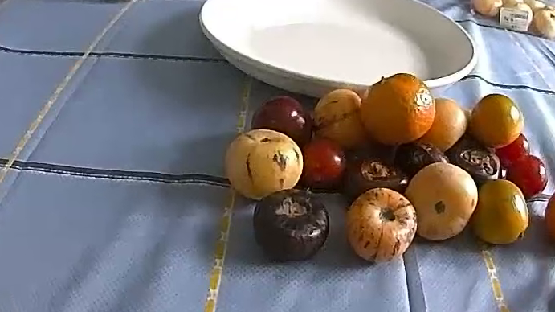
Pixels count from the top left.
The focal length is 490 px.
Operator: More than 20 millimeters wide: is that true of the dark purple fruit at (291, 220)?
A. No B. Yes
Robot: B
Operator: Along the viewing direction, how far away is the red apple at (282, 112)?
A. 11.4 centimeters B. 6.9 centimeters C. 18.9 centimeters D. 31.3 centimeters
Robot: D
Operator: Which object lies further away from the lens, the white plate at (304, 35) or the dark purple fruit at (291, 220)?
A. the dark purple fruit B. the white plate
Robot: B
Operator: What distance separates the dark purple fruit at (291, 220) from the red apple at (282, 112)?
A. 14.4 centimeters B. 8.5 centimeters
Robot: B
